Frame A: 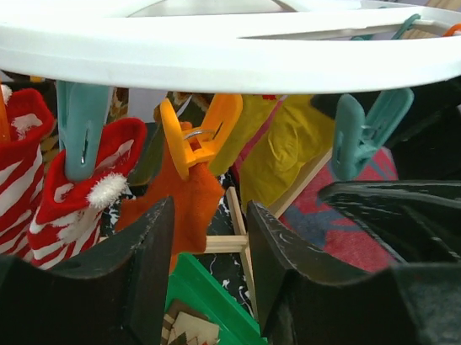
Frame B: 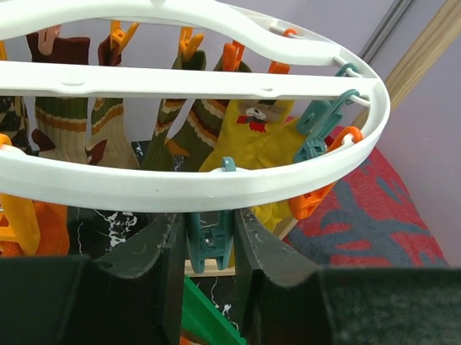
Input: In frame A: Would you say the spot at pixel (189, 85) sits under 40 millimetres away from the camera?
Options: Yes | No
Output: No
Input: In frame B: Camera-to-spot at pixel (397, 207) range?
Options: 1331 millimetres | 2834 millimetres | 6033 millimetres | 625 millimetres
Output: 625 millimetres
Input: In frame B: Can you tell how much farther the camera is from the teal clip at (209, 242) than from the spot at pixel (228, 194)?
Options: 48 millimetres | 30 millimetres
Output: 30 millimetres
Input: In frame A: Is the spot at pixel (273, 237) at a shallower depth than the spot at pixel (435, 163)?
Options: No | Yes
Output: Yes
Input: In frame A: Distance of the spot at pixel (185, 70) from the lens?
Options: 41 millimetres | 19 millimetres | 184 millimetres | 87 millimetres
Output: 87 millimetres
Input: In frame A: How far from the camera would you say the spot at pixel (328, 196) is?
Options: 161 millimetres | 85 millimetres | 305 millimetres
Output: 161 millimetres
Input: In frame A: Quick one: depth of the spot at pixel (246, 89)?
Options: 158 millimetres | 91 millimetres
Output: 91 millimetres
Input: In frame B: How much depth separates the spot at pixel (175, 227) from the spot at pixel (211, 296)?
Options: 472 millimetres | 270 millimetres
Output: 472 millimetres
